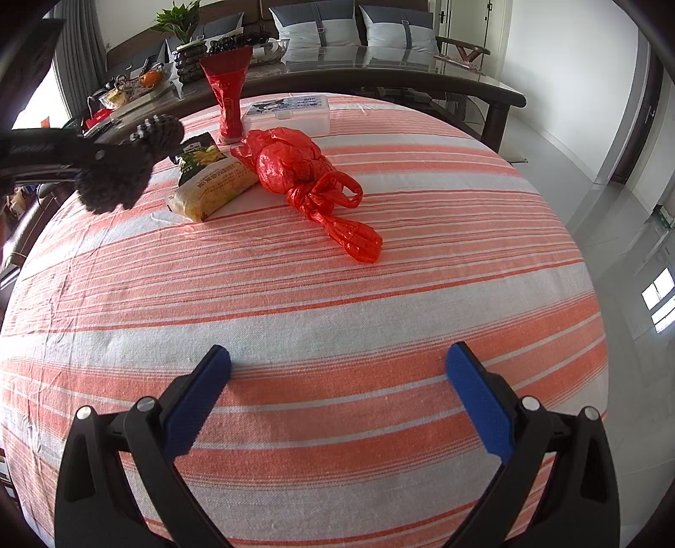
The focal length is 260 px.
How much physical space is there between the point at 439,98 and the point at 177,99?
2.903 feet

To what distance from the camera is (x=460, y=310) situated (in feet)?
0.404

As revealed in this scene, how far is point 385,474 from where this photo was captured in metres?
0.081

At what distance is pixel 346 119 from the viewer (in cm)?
26.8

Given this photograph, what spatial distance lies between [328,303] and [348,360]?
0.101 ft

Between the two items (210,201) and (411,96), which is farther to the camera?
(411,96)

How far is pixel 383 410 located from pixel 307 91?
19.41 inches

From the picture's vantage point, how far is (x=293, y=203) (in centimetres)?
14.7

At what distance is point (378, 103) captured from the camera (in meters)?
0.308

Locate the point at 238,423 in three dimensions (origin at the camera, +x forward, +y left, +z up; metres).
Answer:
(0.094, 0.043, -0.062)

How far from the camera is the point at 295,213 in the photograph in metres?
0.167

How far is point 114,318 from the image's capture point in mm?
120

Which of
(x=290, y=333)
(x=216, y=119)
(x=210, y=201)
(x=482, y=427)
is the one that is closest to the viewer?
(x=482, y=427)

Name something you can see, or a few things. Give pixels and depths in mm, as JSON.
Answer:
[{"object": "yellowish packet", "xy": [215, 189], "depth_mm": 159}, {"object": "striped tablecloth", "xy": [338, 294], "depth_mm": 131}, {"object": "white plastic box", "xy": [291, 111], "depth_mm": 216}, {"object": "red snack bag", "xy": [228, 92], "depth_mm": 167}, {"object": "knotted red plastic bag", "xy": [295, 164], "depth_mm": 136}, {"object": "green-and-yellow wrapper", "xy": [198, 157], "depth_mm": 195}]

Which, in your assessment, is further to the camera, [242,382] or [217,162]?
[217,162]

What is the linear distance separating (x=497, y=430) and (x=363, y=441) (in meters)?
0.053

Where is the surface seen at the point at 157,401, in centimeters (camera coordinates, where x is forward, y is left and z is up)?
(6.3, 5.9, -4.0)

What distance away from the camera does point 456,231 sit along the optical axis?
0.512 ft
